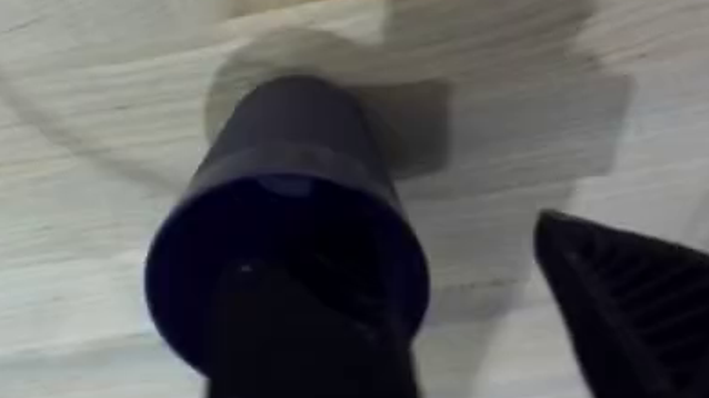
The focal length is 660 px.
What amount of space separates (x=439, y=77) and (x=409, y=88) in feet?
0.038

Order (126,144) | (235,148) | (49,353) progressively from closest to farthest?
1. (235,148)
2. (126,144)
3. (49,353)

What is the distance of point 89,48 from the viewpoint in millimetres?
243

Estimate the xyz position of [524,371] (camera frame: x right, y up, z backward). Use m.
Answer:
(0.082, -0.084, -0.331)

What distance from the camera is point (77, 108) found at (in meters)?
0.253

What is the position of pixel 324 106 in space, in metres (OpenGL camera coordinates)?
(-0.010, 0.031, -0.218)

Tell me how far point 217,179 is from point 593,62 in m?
0.164

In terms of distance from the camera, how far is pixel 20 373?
319mm

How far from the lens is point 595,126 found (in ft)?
0.881

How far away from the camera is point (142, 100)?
0.254 m

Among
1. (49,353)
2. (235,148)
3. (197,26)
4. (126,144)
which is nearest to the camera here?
(235,148)

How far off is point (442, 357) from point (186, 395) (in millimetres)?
129

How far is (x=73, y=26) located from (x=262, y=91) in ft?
0.247

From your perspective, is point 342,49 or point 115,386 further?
point 115,386

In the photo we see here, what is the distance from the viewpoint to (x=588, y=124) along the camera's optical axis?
0.879 feet

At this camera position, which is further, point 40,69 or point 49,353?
point 49,353

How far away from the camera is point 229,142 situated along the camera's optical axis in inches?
7.52

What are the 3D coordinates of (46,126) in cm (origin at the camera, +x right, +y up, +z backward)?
(-12.3, 2.9, -25.7)

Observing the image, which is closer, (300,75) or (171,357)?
(300,75)

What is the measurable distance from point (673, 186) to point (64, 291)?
0.269 meters

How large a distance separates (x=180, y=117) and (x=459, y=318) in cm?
15.7

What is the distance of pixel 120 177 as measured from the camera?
0.269m

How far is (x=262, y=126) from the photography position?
0.189m
